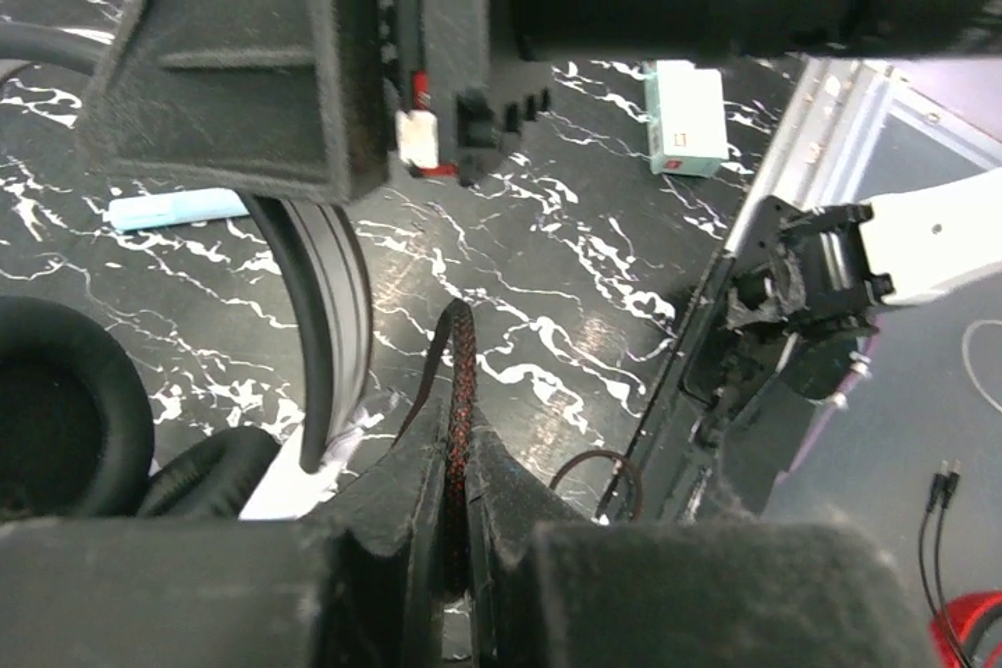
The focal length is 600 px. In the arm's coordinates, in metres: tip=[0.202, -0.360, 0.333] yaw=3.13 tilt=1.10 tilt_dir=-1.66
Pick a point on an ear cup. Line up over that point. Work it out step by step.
Ear cup: at (17, 407)
Spot straight below the gripper: (394, 453)
Gap right in the image ≈ -0.141 m
Gap up in the image ≈ 0.006 m
Image right, in the arm's axes = (cos(yaw), sin(yaw)) = (cos(3.13), sin(3.13)) = (-1.000, 0.012)
Image up, in the arm's axes = (-sin(yaw), cos(yaw)) = (-0.012, -1.000)
Move = gap right × image right + gap up × image up = -0.141 × (-1.000, 0.012) + 0.006 × (-0.012, -1.000) = (0.141, -0.008) m
Target = tip + move = (0.202, -0.360) + (0.141, -0.008) = (0.343, -0.368) m
Distance to move = √(0.141² + (-0.008)²) = 0.141 m
Lined up already (within 0.02 m)? 0.141 ≥ 0.02, so no
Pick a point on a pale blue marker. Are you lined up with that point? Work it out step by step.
Pale blue marker: at (148, 212)
Spot straight below the gripper: (394, 453)
Gap right in the image ≈ -0.189 m
Gap up in the image ≈ 0.174 m
Image right, in the arm's axes = (cos(yaw), sin(yaw)) = (cos(3.13), sin(3.13)) = (-1.000, 0.012)
Image up, in the arm's axes = (-sin(yaw), cos(yaw)) = (-0.012, -1.000)
Move = gap right × image right + gap up × image up = -0.189 × (-1.000, 0.012) + 0.174 × (-0.012, -1.000) = (0.187, -0.176) m
Target = tip + move = (0.202, -0.360) + (0.187, -0.176) = (0.389, -0.536) m
Distance to move = √(0.187² + (-0.176)²) = 0.257 m
Lined up (within 0.02 m)? 0.257 ≥ 0.02, so no
